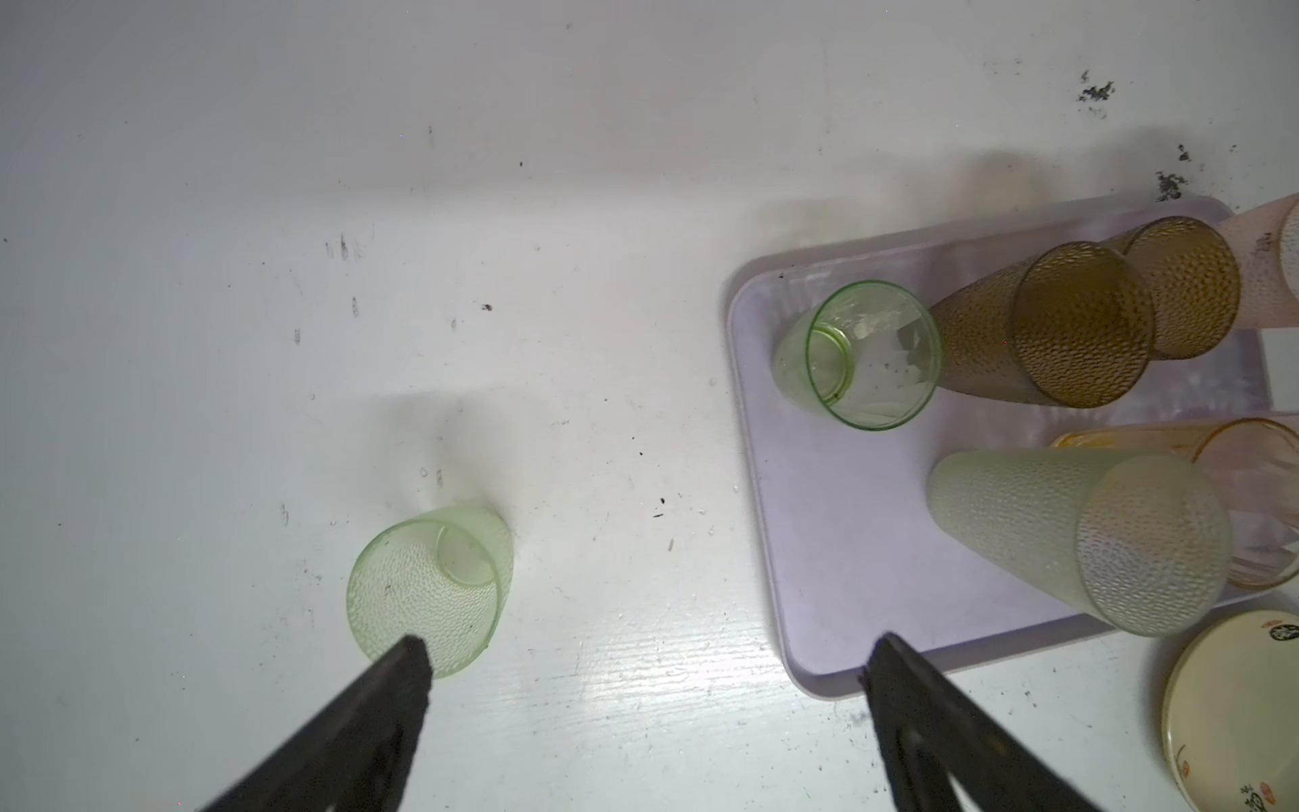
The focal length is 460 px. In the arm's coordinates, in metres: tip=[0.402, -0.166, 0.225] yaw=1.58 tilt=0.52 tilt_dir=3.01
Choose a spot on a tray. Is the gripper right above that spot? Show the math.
Tray: pixel (868, 573)
Going straight down, the gripper lands at: (617, 493)
Gap right in the image ≈ 0.173 m
Gap up in the image ≈ -0.053 m
Image right, in the arm's axes = (cos(yaw), sin(yaw)) = (cos(1.58), sin(1.58)) = (-0.009, 1.000)
Image up, in the arm's axes = (-sin(yaw), cos(yaw)) = (-1.000, -0.009)
Move = gap right · image right + gap up · image up = 0.173 · (-0.009, 1.000) + (-0.053) · (-1.000, -0.009) = (0.051, 0.173) m
Goal = tip + move = (0.402, -0.166) + (0.051, 0.173) = (0.453, 0.007) m
Length of the move = √(0.051² + 0.173²) = 0.180 m
Lined up (within 0.02 m)? 0.180 ≥ 0.02, so no
